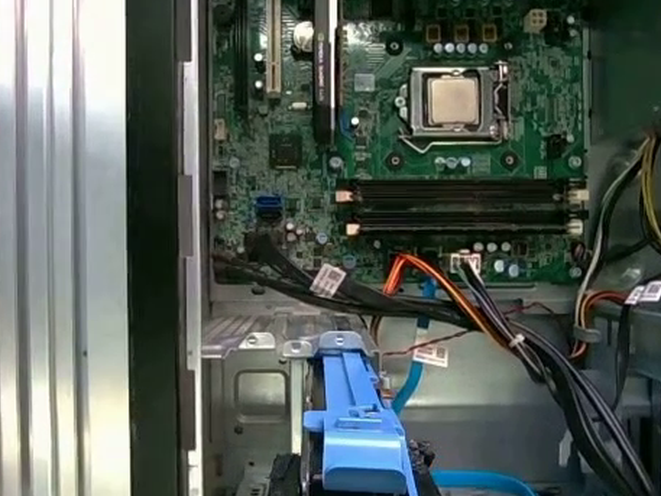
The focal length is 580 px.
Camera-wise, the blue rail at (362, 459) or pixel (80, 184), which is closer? the blue rail at (362, 459)
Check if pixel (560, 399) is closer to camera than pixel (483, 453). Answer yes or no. yes
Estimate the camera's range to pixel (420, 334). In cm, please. 33.6 cm
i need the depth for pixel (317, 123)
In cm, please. 30.9 cm
